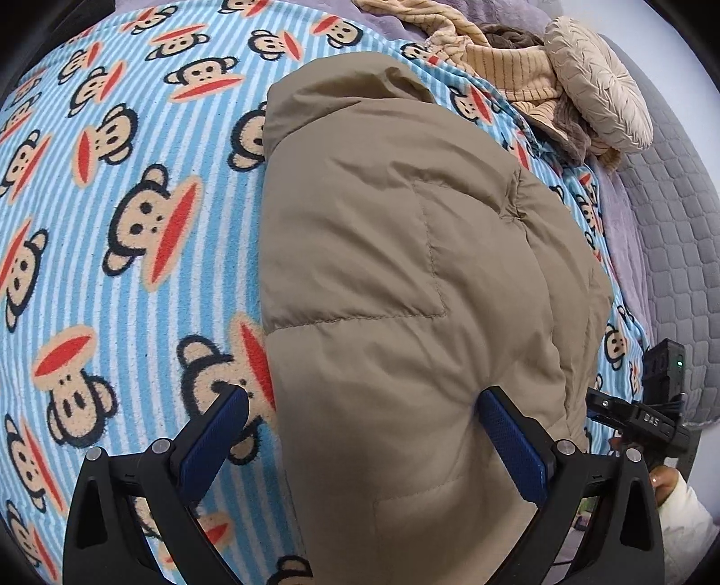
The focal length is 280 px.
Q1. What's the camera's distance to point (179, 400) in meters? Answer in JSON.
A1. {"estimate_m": 0.136}

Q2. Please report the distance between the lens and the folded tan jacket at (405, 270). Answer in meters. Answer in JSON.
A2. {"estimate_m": 0.098}

